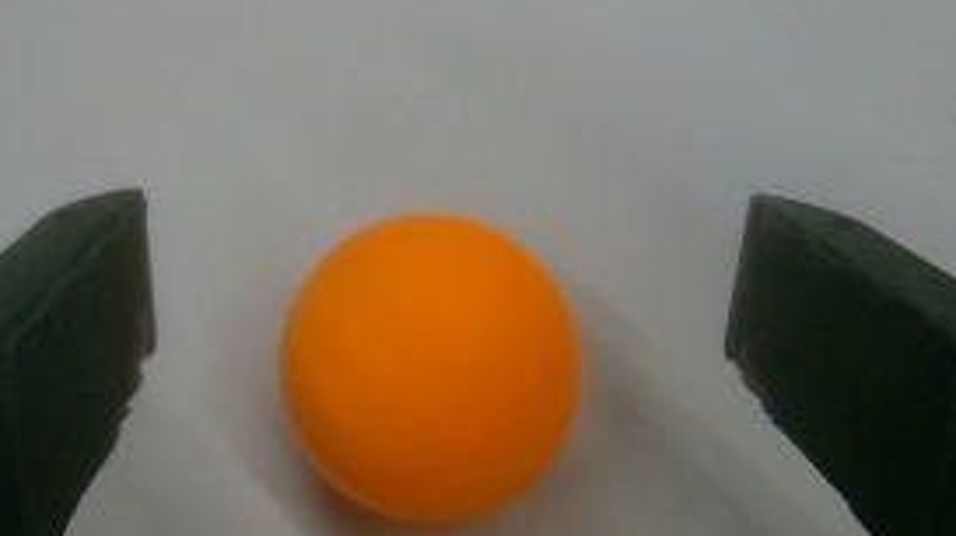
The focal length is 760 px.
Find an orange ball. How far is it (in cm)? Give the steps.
Position in the image: (432, 366)
Edges: (430, 215), (430, 523)
Span in the image = 523 - 215 = 308 px
Physical span: about 4.0 cm
Distance from the camera = focal length * physical span / span in the image = 760 * 4.0 / 308 = 9.9 cm
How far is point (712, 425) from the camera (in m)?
0.12
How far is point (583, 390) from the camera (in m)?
0.12
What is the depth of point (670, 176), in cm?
14.9
